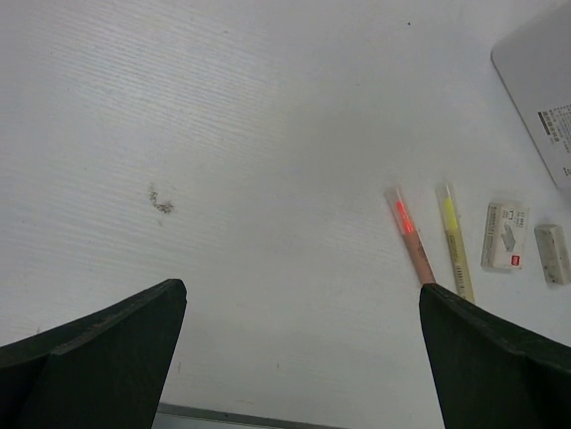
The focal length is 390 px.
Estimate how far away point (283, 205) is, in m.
0.288
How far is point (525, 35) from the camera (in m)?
0.285
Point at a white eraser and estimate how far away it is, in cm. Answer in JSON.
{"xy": [506, 236], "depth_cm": 32.1}
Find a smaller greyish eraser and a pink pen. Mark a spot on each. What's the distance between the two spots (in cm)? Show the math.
Smaller greyish eraser: at (554, 254), depth ≈ 33.5 cm
Pink pen: at (410, 238), depth ≈ 31.1 cm
Offset across the image ≈ 13.3 cm
Depth offset = 33.5 − 31.1 = 2.4 cm
Straight-line distance = √(offset across the image² + depth offset²) = √(13.3² + 2.4²) = 13.5 cm
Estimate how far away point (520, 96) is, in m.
0.320
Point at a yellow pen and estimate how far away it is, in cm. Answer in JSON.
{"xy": [455, 242], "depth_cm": 32.0}
